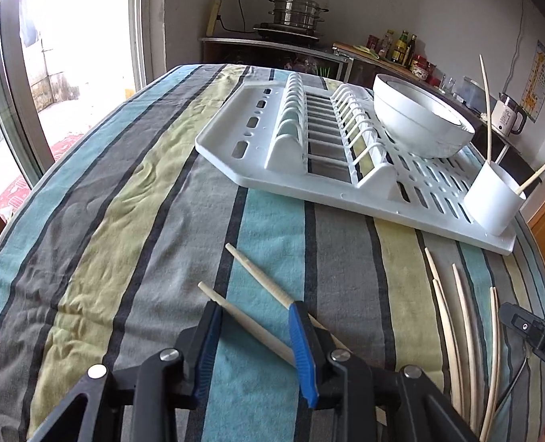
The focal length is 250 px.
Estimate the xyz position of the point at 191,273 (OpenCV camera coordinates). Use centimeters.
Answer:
(-4.7, 3.0, 13.4)

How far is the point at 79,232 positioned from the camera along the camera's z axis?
139mm

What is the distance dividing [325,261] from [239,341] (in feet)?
0.241

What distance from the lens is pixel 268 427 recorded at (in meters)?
0.085

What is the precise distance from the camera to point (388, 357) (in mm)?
115

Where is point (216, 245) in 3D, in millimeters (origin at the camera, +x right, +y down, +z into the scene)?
(-35, 15, 150)

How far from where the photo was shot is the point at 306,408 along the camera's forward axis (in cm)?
9.3

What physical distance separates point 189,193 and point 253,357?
124 mm

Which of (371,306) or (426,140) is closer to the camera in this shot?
(371,306)

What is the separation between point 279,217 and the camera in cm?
17.3

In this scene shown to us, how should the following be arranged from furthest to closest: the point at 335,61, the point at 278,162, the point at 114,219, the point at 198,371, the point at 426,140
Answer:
the point at 335,61 > the point at 426,140 > the point at 278,162 > the point at 114,219 > the point at 198,371

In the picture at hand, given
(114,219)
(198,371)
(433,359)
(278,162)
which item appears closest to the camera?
(198,371)

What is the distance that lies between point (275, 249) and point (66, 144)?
7.027ft

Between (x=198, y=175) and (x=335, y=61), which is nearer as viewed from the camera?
(x=198, y=175)

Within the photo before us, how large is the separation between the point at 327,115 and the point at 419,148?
128mm

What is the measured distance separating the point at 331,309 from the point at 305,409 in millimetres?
58

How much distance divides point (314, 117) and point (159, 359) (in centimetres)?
30.0

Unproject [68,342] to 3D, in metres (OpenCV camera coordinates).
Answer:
(-0.113, 0.065, 0.089)

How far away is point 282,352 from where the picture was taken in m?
0.112

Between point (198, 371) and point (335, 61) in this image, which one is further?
point (335, 61)

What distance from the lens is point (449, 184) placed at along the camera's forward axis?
25.6 centimetres

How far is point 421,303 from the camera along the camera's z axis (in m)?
0.143

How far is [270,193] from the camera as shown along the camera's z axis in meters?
0.188
